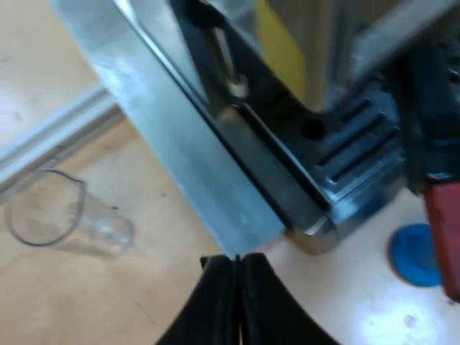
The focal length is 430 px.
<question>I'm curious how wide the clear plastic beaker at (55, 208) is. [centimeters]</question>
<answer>5.1 cm</answer>
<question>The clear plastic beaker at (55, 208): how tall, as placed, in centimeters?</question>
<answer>11.2 cm</answer>
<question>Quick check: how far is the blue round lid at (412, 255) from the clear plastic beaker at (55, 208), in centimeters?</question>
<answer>27.0 cm</answer>
